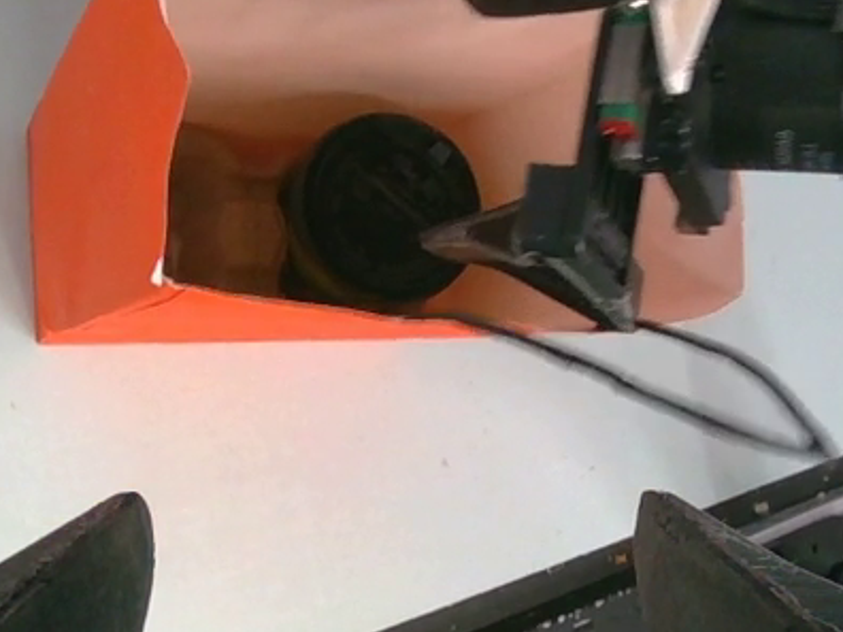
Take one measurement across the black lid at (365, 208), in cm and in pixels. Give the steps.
Actual size ~ 9.1 cm
Edge pixels: (286, 211), (480, 204)
Size in the image = sqrt((480 - 286)**2 + (211 - 204)**2) = 194 px
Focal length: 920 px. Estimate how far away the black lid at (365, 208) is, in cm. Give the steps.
Depth = focal length * actual size / size in the image = 920 * 9.1 / 194 = 43.2 cm
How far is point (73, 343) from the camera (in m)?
0.47
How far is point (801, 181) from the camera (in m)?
0.76
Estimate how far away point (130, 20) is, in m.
0.27
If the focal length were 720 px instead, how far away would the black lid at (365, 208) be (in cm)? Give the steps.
Depth = focal length * actual size / size in the image = 720 * 9.1 / 194 = 33.8 cm
